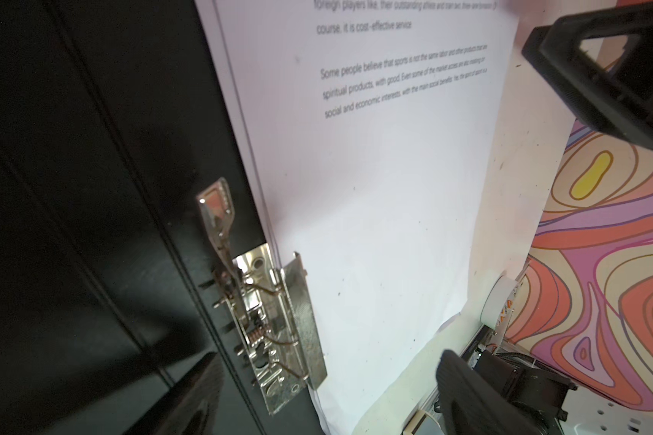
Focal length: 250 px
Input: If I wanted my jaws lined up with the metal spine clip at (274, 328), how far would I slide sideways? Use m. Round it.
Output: Left: 0.02m
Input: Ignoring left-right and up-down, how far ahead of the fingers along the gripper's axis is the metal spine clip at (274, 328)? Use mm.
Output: Approx. 25mm
